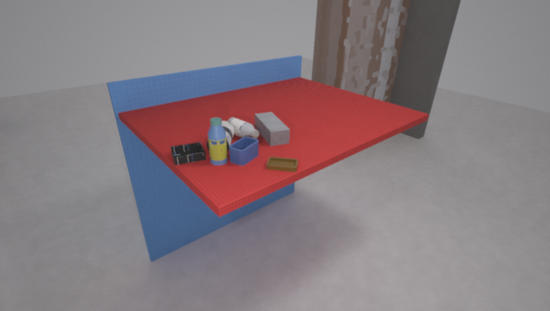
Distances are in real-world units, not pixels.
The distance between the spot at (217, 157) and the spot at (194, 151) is 0.12 metres.
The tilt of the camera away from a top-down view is 62 degrees.
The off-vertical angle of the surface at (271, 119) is 90 degrees.
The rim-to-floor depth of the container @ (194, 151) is 0.02 metres.
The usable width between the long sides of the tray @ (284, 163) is 0.04 metres.
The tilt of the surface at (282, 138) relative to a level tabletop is 90 degrees.
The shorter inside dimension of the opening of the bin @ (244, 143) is 0.04 metres.
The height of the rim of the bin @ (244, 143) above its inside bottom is 0.04 metres.
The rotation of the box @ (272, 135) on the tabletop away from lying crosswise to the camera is 69 degrees.
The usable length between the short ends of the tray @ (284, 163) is 0.07 metres.
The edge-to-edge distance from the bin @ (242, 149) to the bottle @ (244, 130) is 0.05 metres.
